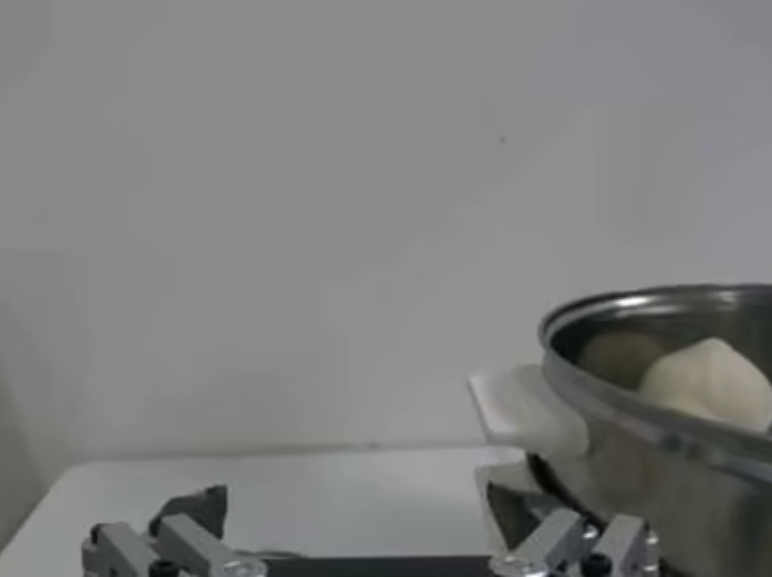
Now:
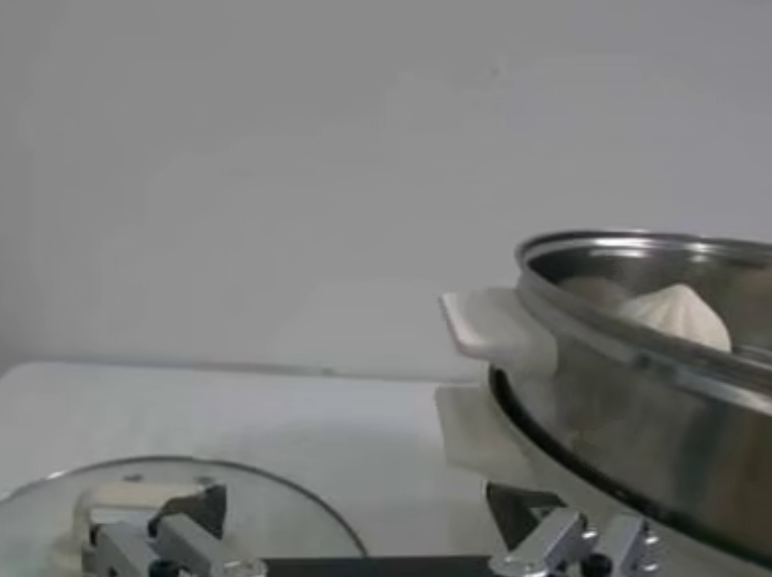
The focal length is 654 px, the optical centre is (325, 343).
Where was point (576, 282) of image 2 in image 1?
[607, 340]
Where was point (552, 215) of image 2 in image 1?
[578, 269]
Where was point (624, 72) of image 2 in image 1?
[631, 125]
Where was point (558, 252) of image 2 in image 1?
[583, 319]
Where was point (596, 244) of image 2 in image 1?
[621, 305]
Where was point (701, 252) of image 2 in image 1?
[730, 301]
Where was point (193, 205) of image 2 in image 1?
[225, 299]
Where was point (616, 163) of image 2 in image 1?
[636, 212]
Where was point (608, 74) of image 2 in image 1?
[615, 129]
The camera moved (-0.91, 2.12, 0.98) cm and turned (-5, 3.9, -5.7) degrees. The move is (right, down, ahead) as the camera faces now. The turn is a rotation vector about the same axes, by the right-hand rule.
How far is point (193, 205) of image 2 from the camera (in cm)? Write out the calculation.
Match in image 1: (225, 299)
Lens distortion: small
Without the rotation = (225, 299) rotated by (5, -3.9, 5.7) degrees = (186, 228)
Shift in y = 228 - 205 = 23 px
Pixels from centre = 228 - 343 = -115 px
Depth = (focal length × move down - pixels from centre × move ahead) / shift = (654 × 2.12 - (-115) × 0.98) / 23 = (1386.48 - (-112.7)) / 23 = 1499.18 / 23 = 65.2 cm
